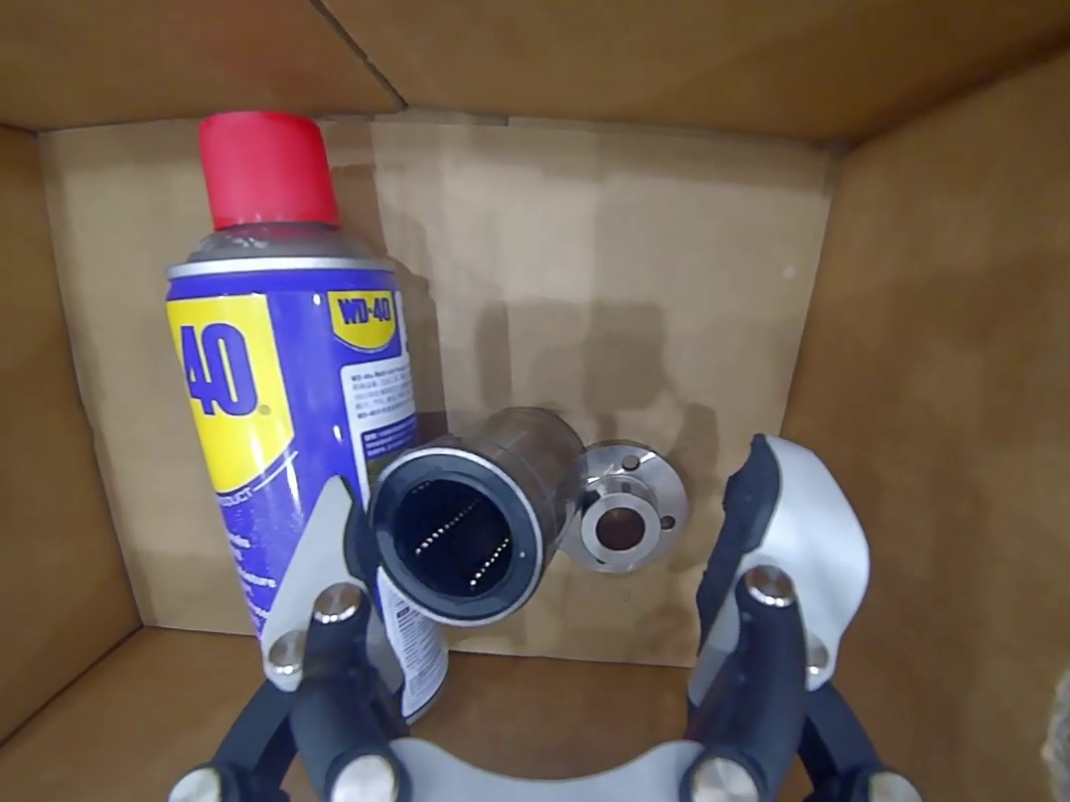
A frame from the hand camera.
Q: A tight bounding box around the dark metal cylinder @ (468, 519) must grow to also include the silver flange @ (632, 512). Which side edge has to be pushed outward, the right or left one?
[A] left
[B] right
A: B
Q: Does `assert z(the silver flange) >= z(the red cap @ (265, 166))` pass, with z the distance along the camera's optical axis?
[A] yes
[B] no
A: A
Q: If you pan a magnifier upward starting at the photo's bottom edge, which of the red cap @ (265, 166) or the silver flange does it pass over first?
[A] the silver flange
[B] the red cap
A: A
Q: An arrow drawn on the photo from the red cap @ (265, 166) to the silver flange points which way horizontally, left or right?
[A] right
[B] left
A: A
Q: If this photo were rotated 90 degrees counterclockwise, would the red cap @ (265, 166) be below or above the dark metal cylinder @ (468, 519)?
[A] below
[B] above
A: A
Q: If something moved straight from the lens to each object at the same pace, which trip, to the silver flange or the red cap @ (265, 166), would be slower?
[A] the red cap
[B] the silver flange
A: B
